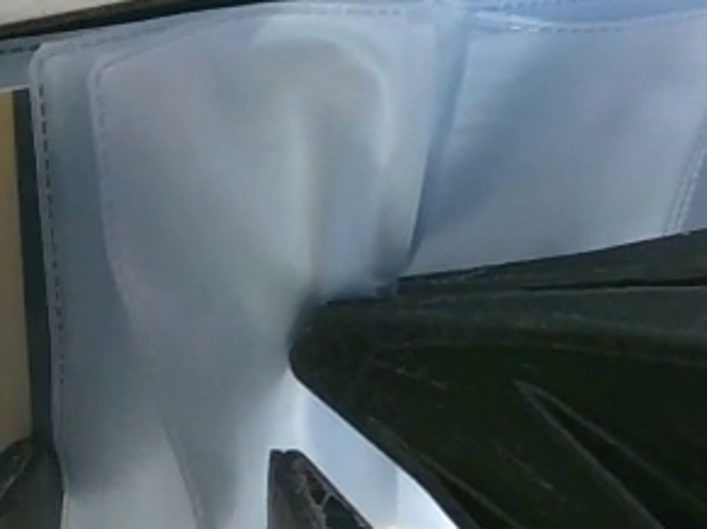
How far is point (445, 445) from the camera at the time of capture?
0.153 metres

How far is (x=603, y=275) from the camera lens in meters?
0.145

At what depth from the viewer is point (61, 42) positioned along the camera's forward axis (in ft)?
0.390

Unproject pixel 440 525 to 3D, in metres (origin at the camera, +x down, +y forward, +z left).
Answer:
(0.050, 0.203, -0.016)

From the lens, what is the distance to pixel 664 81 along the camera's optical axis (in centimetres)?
17.2

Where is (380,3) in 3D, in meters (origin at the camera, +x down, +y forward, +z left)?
(-0.033, 0.141, -0.003)

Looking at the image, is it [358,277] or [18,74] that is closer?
[18,74]

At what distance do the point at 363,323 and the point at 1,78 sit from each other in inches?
2.46

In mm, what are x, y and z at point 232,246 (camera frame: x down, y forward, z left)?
(-2, 145, 17)

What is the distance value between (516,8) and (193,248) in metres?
0.056

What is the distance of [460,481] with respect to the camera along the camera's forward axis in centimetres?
15.5

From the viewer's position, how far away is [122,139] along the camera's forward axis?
0.419ft

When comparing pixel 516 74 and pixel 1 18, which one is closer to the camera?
pixel 1 18

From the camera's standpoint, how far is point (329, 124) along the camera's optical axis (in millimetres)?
145

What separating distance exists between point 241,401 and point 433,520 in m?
0.059

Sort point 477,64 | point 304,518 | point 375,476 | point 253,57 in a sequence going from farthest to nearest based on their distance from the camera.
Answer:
1. point 375,476
2. point 477,64
3. point 253,57
4. point 304,518

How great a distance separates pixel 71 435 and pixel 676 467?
0.080 meters

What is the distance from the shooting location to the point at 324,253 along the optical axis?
155 mm

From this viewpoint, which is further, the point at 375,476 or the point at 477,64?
the point at 375,476

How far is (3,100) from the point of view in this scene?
4.56 inches

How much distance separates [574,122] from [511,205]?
0.050 ft

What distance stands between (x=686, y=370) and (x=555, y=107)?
0.170 feet

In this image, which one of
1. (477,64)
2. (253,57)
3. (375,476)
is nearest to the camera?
(253,57)
